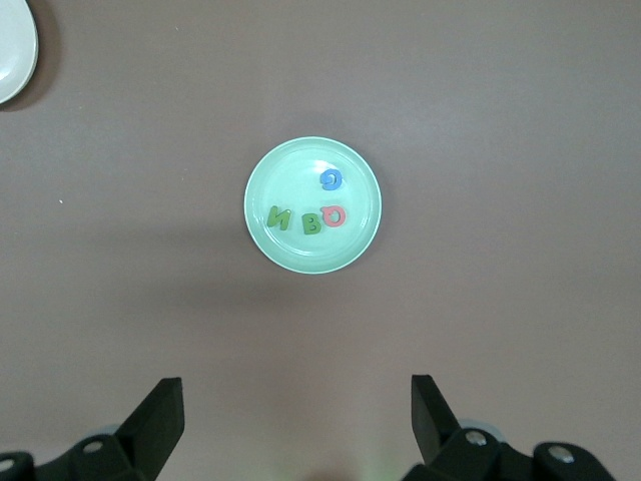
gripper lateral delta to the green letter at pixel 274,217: left: 5.7cm
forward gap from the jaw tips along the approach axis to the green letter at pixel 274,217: 42.6cm
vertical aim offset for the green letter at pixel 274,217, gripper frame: up: 4.7cm
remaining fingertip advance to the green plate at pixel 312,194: 42.5cm
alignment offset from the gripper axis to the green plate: right: 0.0cm, up: 8.1cm
